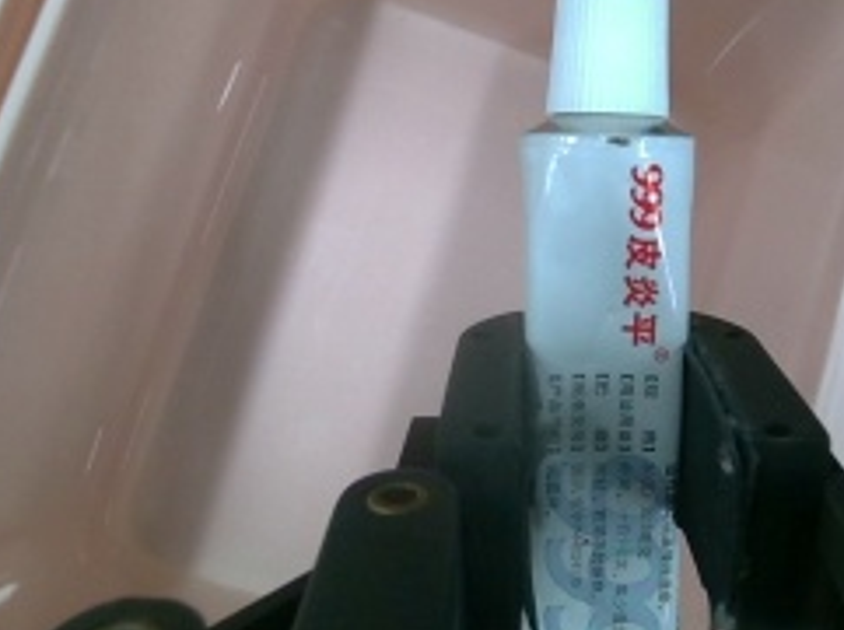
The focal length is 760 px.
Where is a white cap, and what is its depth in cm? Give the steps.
Position in the image: (607, 57)
Edge pixels: (556, 42), (668, 46)
Apparent span = √((668 - 556)² + (46 - 42)²) = 112 px
Actual span ≈ 1.3 cm
Depth = focal length · actual span / apparent span = 760 · 1.3 / 112 = 8.8 cm
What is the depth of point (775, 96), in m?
0.218
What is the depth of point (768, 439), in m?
0.074
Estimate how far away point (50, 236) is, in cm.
16.5
